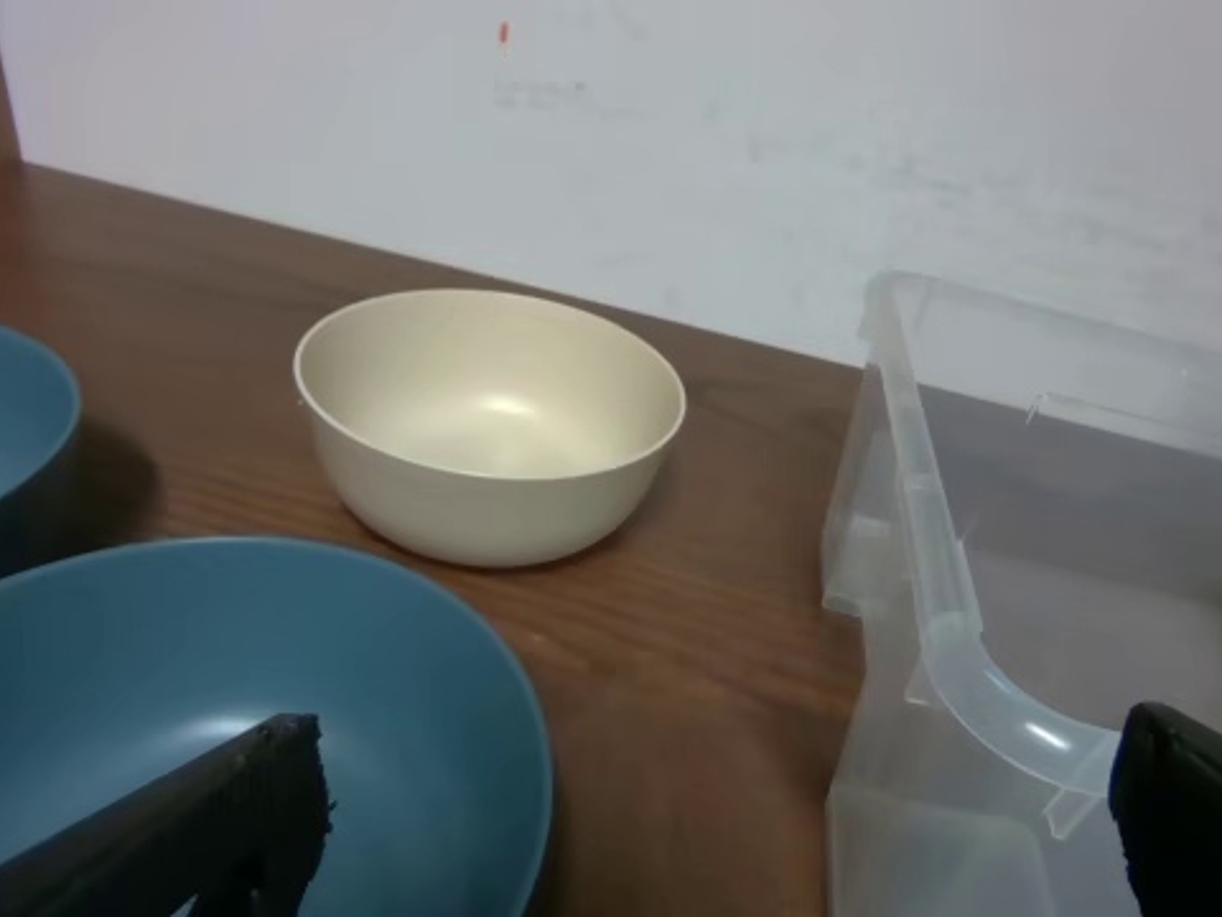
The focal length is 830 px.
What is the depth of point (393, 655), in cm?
26.4
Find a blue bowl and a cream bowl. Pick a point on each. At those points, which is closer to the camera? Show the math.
Blue bowl: pixel (82, 673), depth ≈ 24.1 cm
Cream bowl: pixel (497, 406), depth ≈ 43.9 cm
Comparison: 24.1 < 43.9
Closer: blue bowl
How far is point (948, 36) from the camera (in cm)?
49.7
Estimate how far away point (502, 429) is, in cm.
43.3
